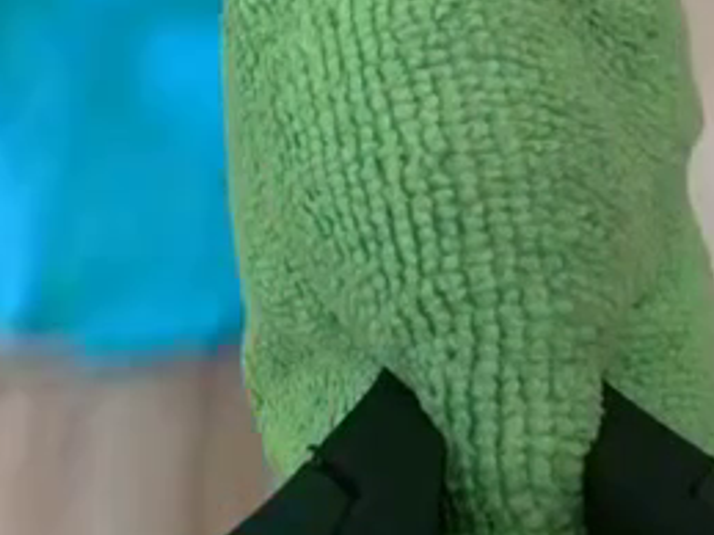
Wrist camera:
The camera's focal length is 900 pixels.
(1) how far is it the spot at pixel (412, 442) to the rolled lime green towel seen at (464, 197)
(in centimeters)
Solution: about 2.3 cm
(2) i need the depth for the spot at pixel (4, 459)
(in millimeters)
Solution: about 347 mm
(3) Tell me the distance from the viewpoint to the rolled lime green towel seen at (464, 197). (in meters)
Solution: about 0.083 m
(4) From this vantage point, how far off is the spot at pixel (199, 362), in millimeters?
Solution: about 328 mm
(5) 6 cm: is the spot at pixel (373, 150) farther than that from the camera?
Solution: yes
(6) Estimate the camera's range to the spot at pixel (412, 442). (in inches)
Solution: about 3.1 in
